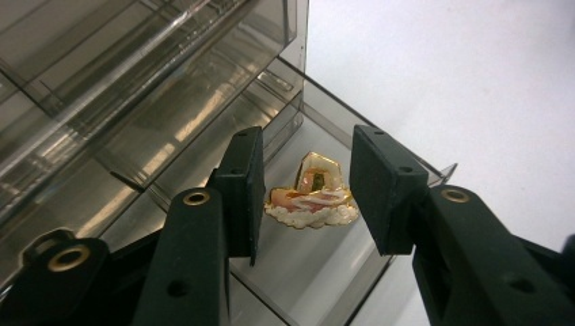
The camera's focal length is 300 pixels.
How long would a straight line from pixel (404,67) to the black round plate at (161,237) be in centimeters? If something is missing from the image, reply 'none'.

none

Judging by depth only, is pixel (281,67) nearer to the viewer than the pulled-out drawer at (319,265)? Yes or no? If something is missing from the image, reply 'none'.

yes

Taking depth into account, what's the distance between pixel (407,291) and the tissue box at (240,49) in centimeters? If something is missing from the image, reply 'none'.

none

